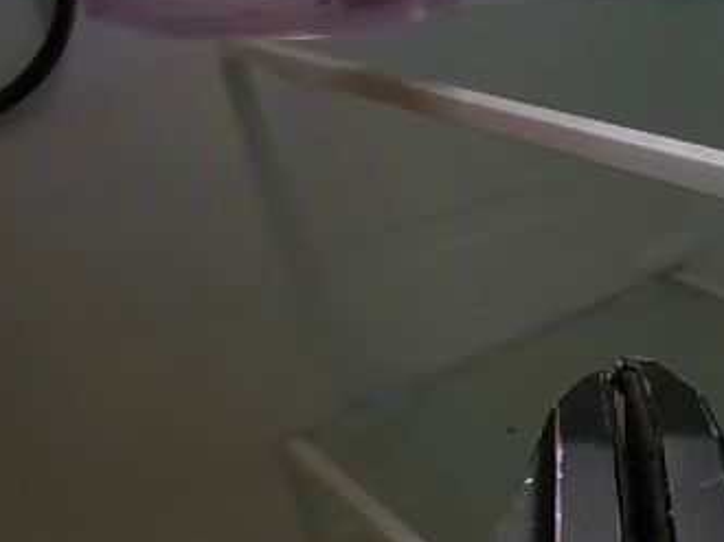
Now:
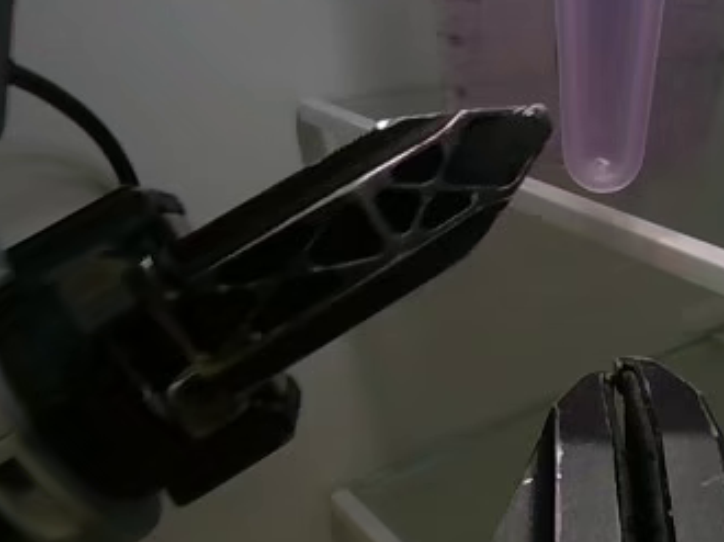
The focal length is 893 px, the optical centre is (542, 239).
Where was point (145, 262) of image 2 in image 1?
moved
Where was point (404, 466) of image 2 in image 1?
[361, 412]
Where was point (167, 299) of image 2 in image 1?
moved
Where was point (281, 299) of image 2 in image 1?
moved
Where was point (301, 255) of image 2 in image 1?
moved
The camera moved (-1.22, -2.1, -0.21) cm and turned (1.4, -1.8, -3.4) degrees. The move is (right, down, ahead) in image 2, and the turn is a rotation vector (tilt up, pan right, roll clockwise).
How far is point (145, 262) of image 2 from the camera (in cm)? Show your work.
Match in image 1: it moved, so can't triangulate
Depth by eye ≈ 16.1 cm
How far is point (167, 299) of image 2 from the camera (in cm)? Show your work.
Match in image 1: it moved, so can't triangulate
Depth by eye ≈ 15.8 cm
